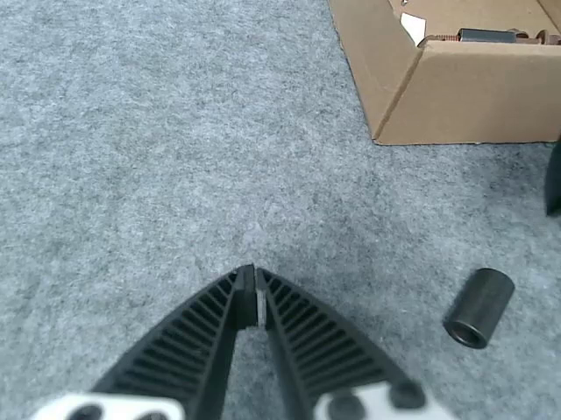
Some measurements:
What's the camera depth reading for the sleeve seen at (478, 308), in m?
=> 0.157 m
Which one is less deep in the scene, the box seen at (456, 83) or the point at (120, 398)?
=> the point at (120, 398)
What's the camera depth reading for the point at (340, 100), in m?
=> 0.211 m
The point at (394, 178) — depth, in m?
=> 0.193 m
